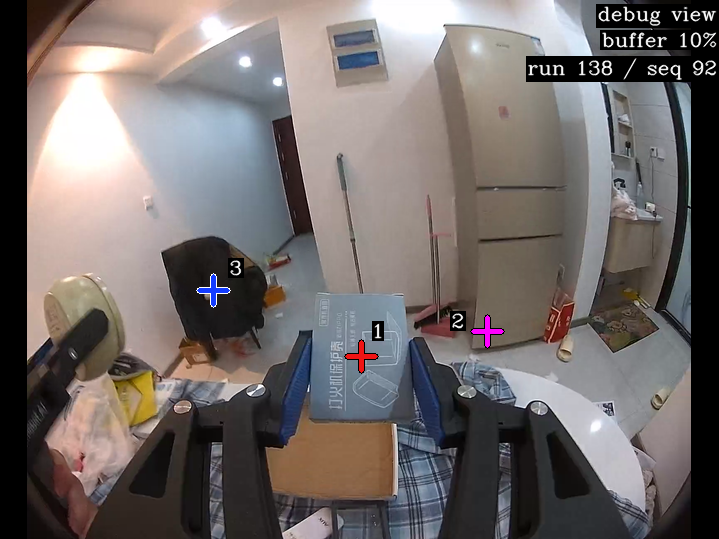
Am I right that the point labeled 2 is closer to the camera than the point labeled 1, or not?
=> No
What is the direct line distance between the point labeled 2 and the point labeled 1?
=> About 1.44 m
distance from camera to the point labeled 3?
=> About 1.33 m
